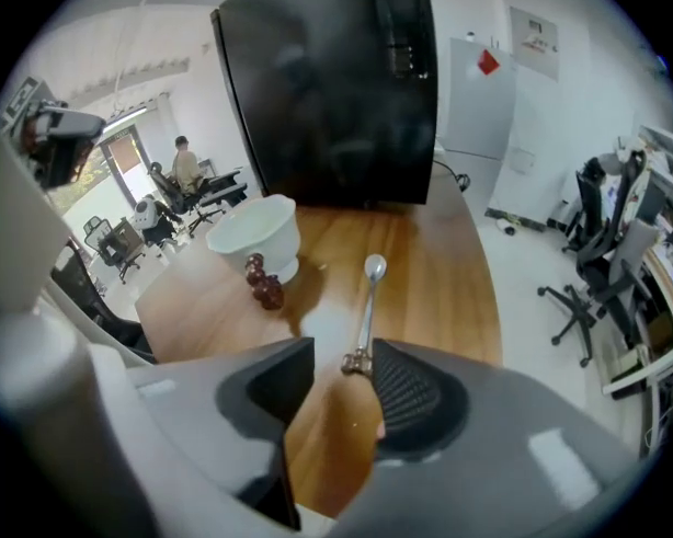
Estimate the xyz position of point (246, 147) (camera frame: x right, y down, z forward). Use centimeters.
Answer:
(-19.6, -25.8, 27.7)

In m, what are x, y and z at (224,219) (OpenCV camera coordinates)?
(-0.142, -0.061, 0.180)

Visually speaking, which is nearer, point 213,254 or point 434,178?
point 213,254

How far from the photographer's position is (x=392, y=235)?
24.2 cm

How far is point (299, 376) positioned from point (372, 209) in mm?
288

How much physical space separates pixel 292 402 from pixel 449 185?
0.504 meters

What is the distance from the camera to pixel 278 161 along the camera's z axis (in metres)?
0.283

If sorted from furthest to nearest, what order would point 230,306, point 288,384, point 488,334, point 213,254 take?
point 213,254 → point 230,306 → point 488,334 → point 288,384

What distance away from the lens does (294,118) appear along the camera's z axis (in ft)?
0.687

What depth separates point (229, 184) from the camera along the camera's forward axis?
3.406 feet

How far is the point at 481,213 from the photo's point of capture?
1.151m

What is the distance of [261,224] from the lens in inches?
8.12

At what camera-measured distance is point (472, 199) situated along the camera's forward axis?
1.101m

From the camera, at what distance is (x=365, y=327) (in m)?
0.156

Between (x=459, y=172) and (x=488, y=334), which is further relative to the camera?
(x=459, y=172)

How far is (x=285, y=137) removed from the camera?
0.240m

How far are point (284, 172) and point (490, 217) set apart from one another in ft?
6.789

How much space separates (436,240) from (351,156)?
7.47 inches

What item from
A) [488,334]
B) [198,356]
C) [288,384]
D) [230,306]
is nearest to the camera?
[288,384]

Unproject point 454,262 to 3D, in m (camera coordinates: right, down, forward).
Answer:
(0.155, -0.007, 0.189)

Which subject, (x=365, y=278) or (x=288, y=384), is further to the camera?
(x=365, y=278)

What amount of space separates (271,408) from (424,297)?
0.547 ft

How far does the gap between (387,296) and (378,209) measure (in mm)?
188
